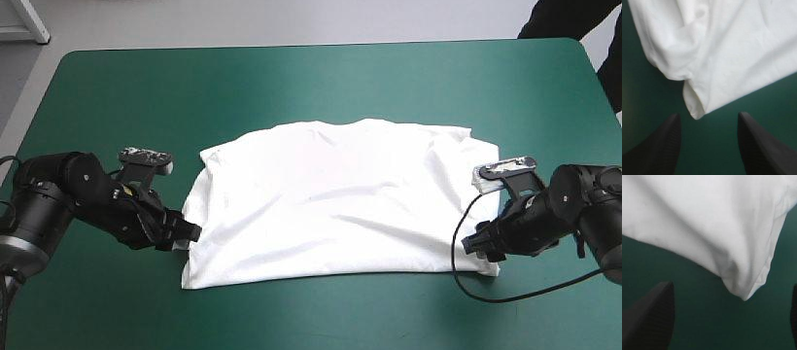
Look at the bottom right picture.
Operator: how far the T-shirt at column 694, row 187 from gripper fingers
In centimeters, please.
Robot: Around 9.7 centimeters.
